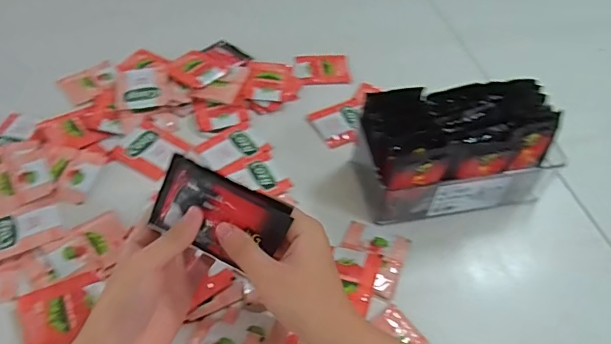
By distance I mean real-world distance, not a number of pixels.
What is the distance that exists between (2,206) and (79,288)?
14.0 cm

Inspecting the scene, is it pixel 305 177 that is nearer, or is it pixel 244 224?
pixel 244 224

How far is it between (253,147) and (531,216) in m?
0.331

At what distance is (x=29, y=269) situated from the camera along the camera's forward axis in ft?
1.462

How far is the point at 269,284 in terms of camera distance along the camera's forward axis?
12.82 inches

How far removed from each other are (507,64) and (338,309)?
63.6 centimetres

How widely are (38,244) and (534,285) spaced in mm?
499

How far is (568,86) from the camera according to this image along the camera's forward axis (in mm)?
725

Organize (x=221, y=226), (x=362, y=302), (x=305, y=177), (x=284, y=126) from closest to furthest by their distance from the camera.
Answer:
(x=221, y=226), (x=362, y=302), (x=305, y=177), (x=284, y=126)

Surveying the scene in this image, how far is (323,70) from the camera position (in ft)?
2.201

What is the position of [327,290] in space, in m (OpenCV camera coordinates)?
(0.015, 0.084, 0.326)

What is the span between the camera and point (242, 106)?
0.604 metres

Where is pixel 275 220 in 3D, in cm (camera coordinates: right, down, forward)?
(-2.3, 3.8, 35.9)

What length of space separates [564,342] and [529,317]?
0.114 ft

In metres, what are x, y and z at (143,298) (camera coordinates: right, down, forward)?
(-0.115, 0.090, 0.330)

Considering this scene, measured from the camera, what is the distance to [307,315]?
31.7 centimetres

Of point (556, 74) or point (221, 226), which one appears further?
point (556, 74)

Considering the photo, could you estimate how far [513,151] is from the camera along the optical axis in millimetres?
468

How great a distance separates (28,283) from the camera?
436 mm

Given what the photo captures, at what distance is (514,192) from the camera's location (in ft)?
1.668

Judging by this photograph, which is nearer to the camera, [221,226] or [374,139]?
[221,226]

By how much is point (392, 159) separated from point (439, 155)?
45 mm

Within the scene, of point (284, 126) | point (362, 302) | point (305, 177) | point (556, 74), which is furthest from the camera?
point (556, 74)
